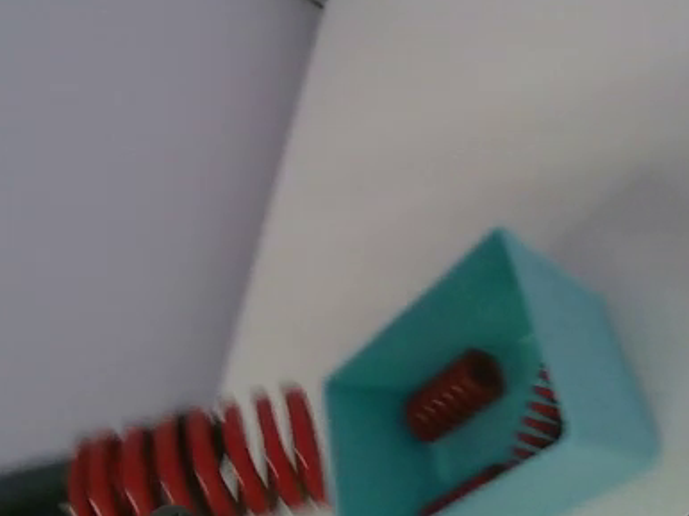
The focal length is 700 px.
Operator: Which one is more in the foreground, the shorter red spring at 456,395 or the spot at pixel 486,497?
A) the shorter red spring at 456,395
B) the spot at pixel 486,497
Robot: B
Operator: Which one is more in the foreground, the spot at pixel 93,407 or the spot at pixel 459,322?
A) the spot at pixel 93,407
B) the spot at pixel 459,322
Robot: B
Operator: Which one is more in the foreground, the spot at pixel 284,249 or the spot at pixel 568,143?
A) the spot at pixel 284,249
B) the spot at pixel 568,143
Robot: B
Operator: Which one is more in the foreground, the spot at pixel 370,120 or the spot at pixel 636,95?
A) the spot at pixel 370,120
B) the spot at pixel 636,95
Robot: B
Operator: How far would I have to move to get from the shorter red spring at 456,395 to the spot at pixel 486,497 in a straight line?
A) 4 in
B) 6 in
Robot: A
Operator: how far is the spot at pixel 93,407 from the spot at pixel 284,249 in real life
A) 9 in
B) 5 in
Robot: A
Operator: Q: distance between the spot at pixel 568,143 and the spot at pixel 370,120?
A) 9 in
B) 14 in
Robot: A
